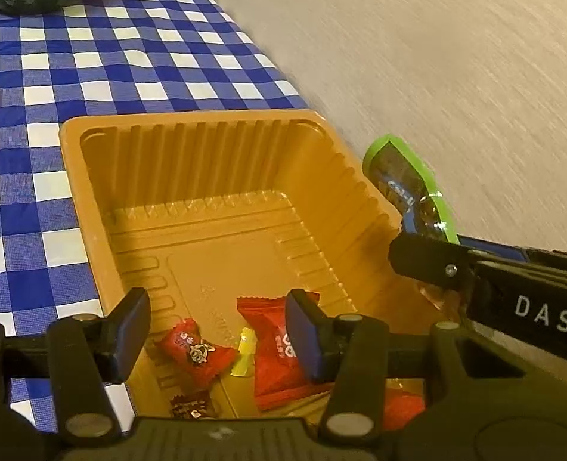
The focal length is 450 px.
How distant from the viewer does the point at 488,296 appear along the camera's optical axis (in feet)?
0.44

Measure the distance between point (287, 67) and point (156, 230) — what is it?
1.010 ft

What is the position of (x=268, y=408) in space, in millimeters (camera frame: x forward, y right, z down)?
(255, -6, 108)

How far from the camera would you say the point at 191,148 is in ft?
1.01

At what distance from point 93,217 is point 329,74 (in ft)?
1.11

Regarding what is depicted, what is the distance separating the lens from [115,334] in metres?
0.10

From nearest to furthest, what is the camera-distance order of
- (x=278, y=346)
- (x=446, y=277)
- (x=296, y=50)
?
(x=446, y=277)
(x=278, y=346)
(x=296, y=50)

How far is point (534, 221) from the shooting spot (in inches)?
12.58

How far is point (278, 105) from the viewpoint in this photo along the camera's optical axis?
468 mm

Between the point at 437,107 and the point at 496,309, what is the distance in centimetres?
28.5

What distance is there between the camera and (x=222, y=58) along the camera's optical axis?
494 millimetres

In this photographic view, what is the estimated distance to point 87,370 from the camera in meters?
0.07

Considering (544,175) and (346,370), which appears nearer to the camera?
(346,370)

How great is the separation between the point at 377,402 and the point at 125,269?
238mm

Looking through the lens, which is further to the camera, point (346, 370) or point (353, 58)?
point (353, 58)

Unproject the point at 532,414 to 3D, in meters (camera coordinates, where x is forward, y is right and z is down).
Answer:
(0.061, 0.042, 0.031)

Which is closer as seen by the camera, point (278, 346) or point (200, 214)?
point (278, 346)

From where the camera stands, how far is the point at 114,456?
0.05 metres

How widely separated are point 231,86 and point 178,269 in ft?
0.81

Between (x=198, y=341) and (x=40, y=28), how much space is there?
1.272 feet

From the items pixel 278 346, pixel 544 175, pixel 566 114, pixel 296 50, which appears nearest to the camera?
pixel 278 346

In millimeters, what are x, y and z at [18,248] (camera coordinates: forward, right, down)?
(251, -170, 15)

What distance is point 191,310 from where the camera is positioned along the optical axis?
28.0cm
